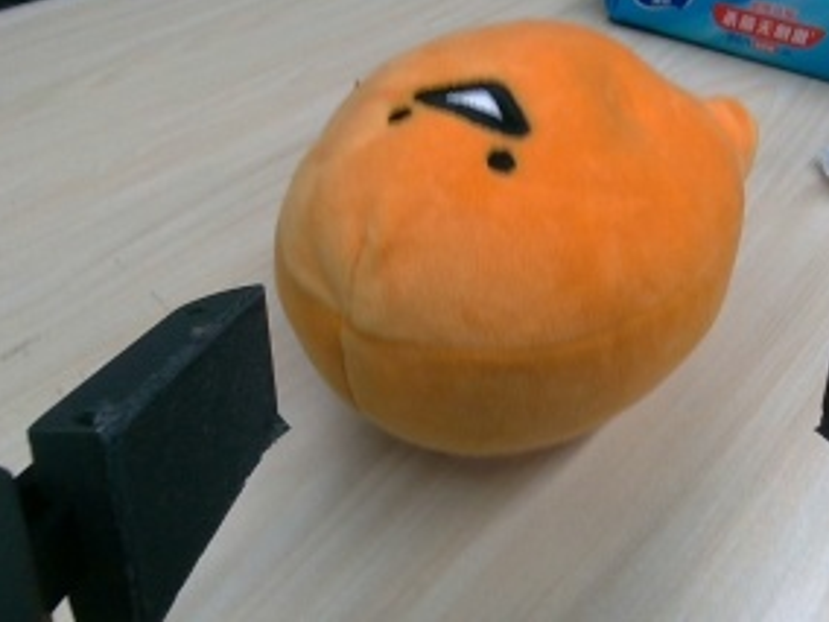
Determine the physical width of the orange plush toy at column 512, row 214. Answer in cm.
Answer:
I'd put it at 10.2 cm.
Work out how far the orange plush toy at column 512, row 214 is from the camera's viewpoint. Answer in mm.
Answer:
127 mm or so.
